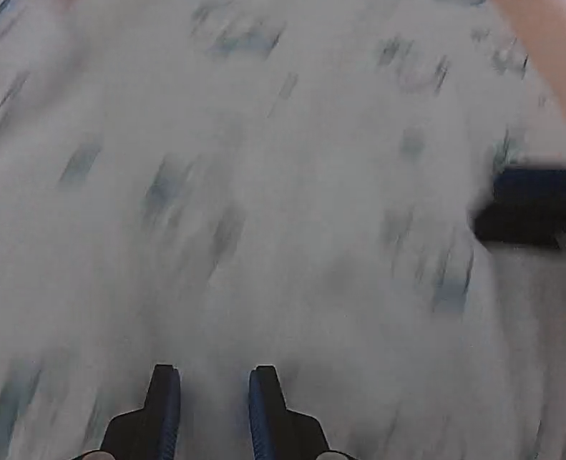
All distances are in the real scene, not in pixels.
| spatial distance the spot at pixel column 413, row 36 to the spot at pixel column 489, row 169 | 8.1cm |
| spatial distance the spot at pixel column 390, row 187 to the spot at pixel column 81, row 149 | 11.1cm |
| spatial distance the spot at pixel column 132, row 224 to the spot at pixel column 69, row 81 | 6.9cm |
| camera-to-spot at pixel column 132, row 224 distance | 13.3cm |
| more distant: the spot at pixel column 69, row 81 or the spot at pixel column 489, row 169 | The spot at pixel column 489, row 169 |
